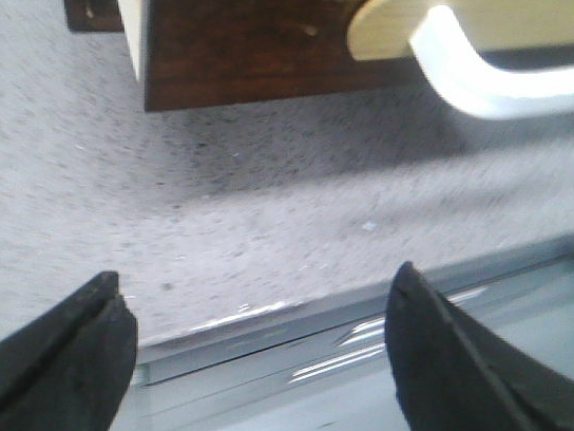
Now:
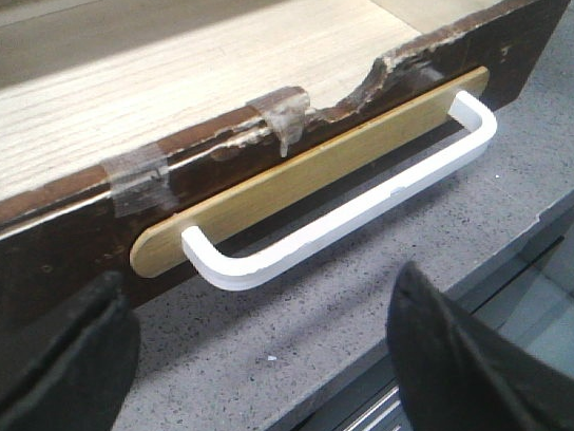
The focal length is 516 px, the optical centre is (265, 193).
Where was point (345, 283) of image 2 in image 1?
[467, 183]
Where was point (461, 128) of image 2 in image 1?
out of view
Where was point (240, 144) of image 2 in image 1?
out of view
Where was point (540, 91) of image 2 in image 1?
out of view
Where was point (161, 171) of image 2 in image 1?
out of view
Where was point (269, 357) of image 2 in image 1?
[367, 223]
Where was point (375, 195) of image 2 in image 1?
out of view
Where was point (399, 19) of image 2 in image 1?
out of view
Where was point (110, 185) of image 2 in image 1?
out of view
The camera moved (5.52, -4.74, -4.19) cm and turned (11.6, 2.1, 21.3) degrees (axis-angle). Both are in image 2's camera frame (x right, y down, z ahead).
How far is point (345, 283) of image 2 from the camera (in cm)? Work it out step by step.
Match in image 1: (467, 183)
Lens distortion: small
Without the rotation = (467, 183) rotated by (-11.6, -2.1, -21.3) degrees = (448, 216)
Shift in x = 448 - 345 = 103 px
Pixels from centre = 448 - 265 = 183 px
Depth = (focal length * move right - pixels from centre * move ahead) / shift = (516 * 5.52 - 183 * (-4.19)) / 103 = (2848.32 - (-766.77)) / 103 = 3615.09 / 103 = 35.1 cm
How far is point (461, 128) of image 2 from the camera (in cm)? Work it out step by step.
Match in image 1: out of view, so can't triangulate
Depth ≈ 28.9 cm
